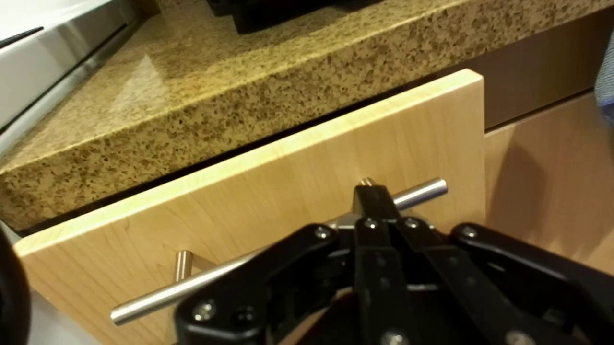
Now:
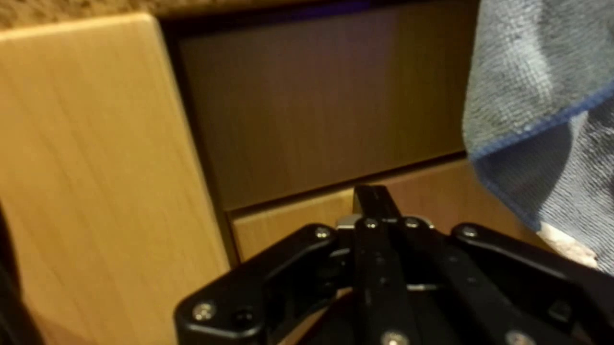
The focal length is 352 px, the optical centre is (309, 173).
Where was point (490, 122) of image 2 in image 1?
out of view
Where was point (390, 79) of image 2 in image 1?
[544, 58]
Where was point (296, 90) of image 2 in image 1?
[491, 74]
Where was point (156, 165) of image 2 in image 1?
[474, 134]
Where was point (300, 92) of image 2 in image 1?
[493, 74]
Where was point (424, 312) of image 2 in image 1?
on the gripper
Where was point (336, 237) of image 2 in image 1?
on the gripper
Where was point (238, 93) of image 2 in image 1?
hidden
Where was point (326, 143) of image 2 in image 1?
[502, 100]
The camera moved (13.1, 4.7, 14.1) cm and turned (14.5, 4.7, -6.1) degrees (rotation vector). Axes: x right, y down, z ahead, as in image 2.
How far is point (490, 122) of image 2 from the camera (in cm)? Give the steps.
In image 1: out of view, so can't triangulate
Depth by eye ≈ 13.7 cm
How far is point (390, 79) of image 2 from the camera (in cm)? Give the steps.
In image 1: (544, 58)
Lens distortion: small
With the camera's turn undone = (544, 58) rotated by (-14.5, -4.7, 6.1) degrees = (502, 176)
Parallax in x = 502 − 390 = 112 px
Pixels from centre = 502 − 309 = 193 px
Depth = (focal length × move right − pixels from centre × move ahead) ÷ parallax = (352 × 13.1 − 193 × 14.1) ÷ 112 = (4611.2 − 2721.3) ÷ 112 = 1889.9 ÷ 112 = 16.9 cm
